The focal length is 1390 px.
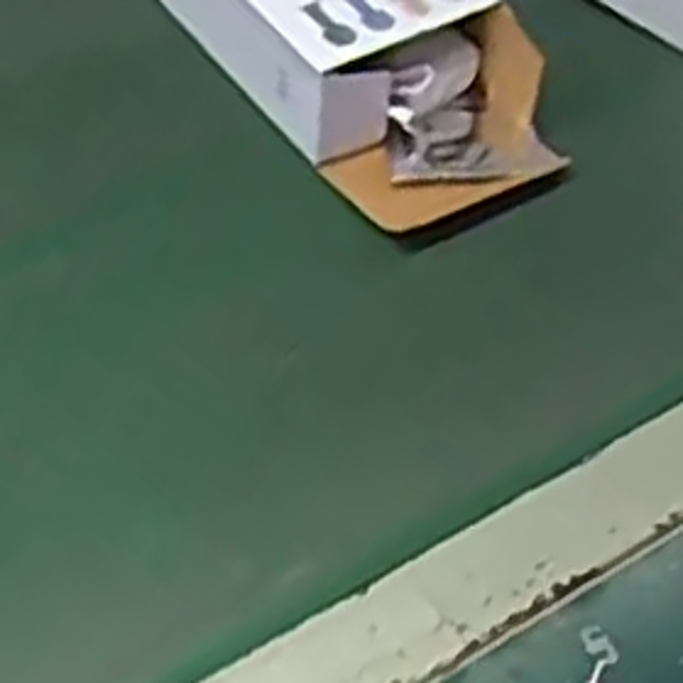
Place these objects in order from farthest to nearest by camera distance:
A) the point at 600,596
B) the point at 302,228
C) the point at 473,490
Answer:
the point at 302,228 → the point at 473,490 → the point at 600,596

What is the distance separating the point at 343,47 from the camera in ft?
1.898

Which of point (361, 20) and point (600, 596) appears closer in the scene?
point (600, 596)

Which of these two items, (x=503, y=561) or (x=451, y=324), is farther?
(x=451, y=324)

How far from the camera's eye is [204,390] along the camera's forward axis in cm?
56.4

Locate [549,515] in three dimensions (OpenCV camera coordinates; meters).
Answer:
(0.073, 0.061, 0.485)

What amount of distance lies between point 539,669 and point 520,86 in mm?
283

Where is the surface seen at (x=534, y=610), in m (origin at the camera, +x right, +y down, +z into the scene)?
(0.065, 0.090, 0.462)

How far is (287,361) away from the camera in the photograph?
0.561 m

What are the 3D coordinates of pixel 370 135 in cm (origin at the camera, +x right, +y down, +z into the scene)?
(1.3, -8.9, 61.0)

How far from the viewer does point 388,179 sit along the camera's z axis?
59.1 cm

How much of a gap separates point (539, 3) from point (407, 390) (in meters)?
0.262

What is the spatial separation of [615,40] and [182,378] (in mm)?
281

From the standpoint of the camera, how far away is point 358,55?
22.78 inches

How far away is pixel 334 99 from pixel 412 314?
3.99 inches

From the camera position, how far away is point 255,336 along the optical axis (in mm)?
573

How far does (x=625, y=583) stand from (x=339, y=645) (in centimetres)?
10.0

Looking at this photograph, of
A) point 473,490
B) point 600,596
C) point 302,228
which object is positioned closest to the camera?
point 600,596

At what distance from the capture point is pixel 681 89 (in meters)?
0.676

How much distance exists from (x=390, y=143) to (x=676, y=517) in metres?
0.215

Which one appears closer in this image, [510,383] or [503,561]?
[503,561]

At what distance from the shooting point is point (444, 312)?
1.810ft

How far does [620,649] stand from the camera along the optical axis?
0.446 meters
